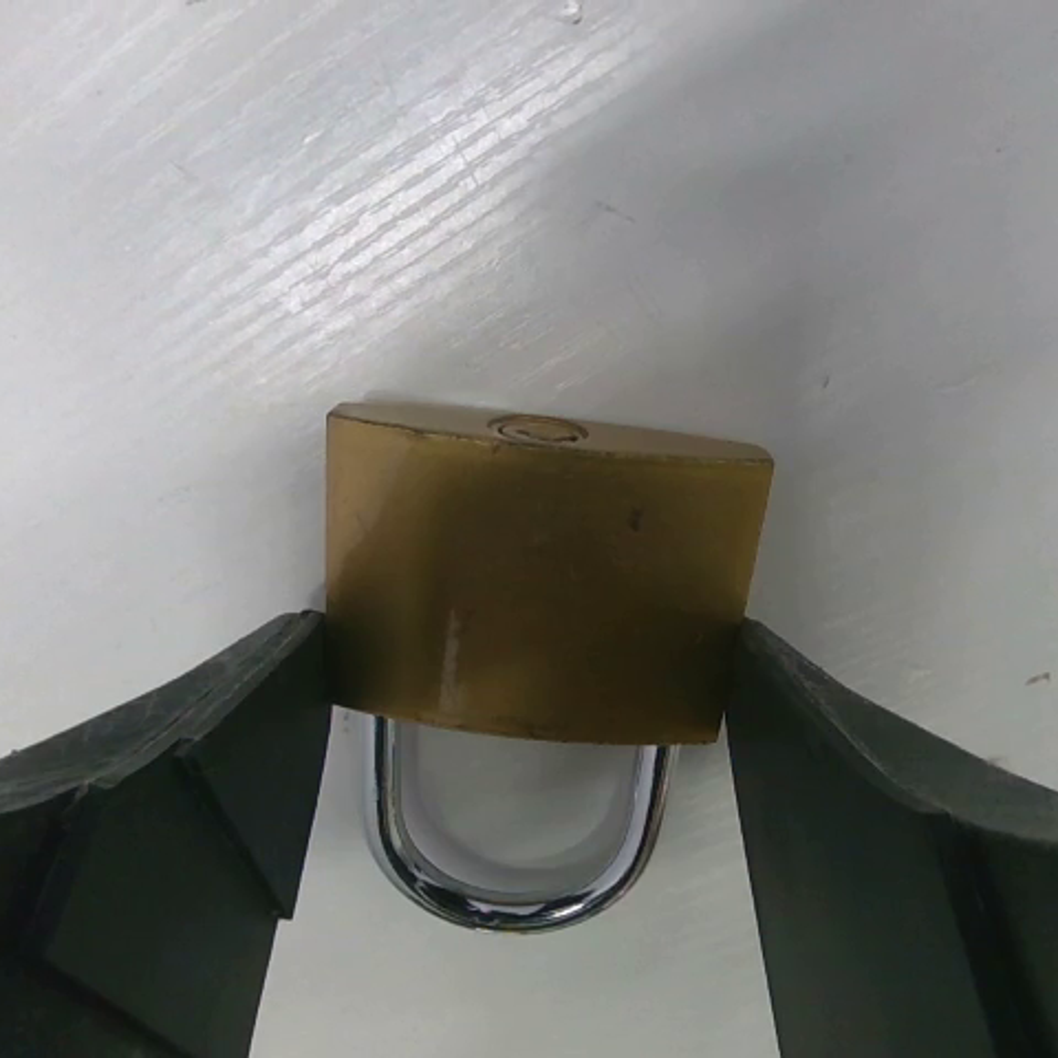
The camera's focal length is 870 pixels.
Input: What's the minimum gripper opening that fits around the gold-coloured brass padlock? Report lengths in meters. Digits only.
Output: 0.066
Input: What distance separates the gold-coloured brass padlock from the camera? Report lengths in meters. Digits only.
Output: 0.131
